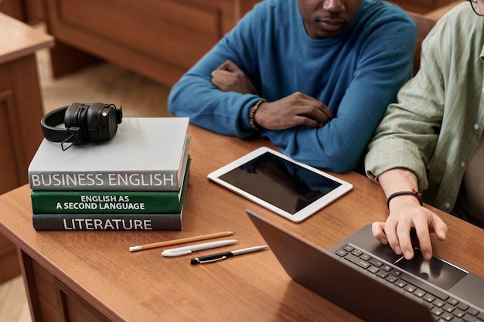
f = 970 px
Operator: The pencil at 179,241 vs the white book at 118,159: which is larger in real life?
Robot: the white book
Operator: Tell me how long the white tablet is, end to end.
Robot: roughly 0.8 ft
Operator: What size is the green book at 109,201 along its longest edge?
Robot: roughly 0.8 ft
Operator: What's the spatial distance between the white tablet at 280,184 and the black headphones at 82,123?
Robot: roughly 1.2 ft
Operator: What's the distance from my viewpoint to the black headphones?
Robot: roughly 5.4 ft
